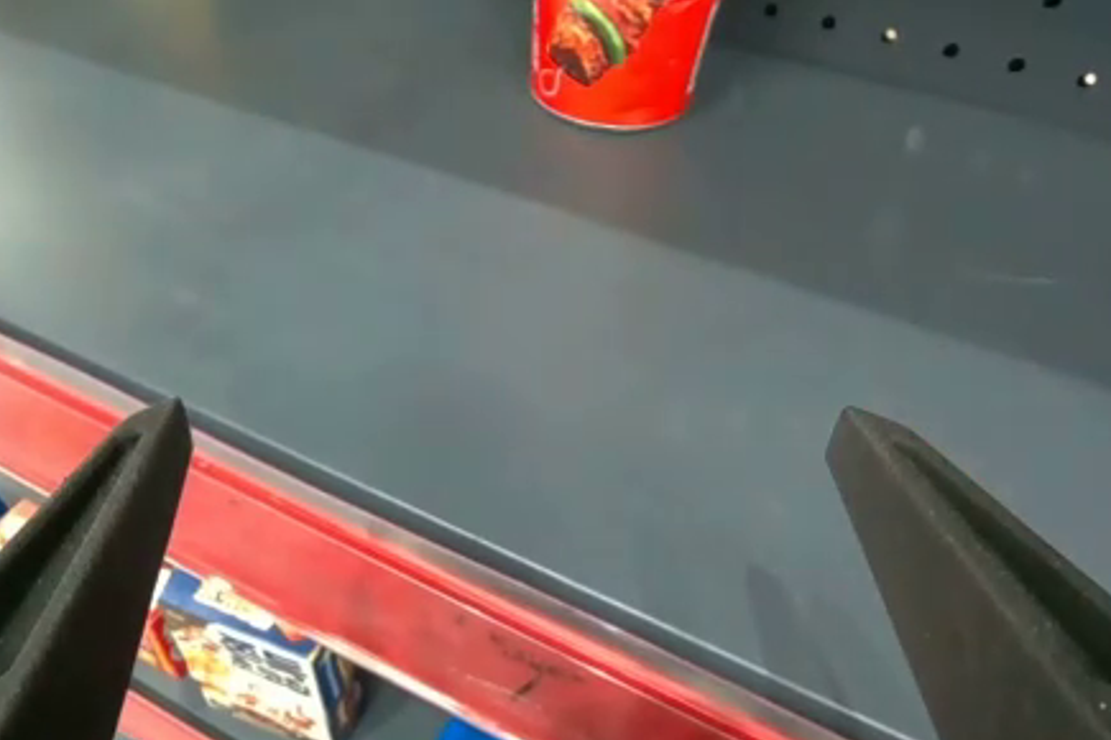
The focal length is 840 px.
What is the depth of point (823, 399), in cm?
25.2
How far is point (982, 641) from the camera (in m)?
0.091
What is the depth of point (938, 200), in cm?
30.7
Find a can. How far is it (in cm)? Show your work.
Pixel: (616, 44)
Opposite edges: (532, 63), (698, 63)
Apparent size = 698 - 532 = 166 px
Physical size ≈ 6.5 cm
Distance = focal length × physical size / apparent size = 840 × 6.5 / 166 = 32.9 cm
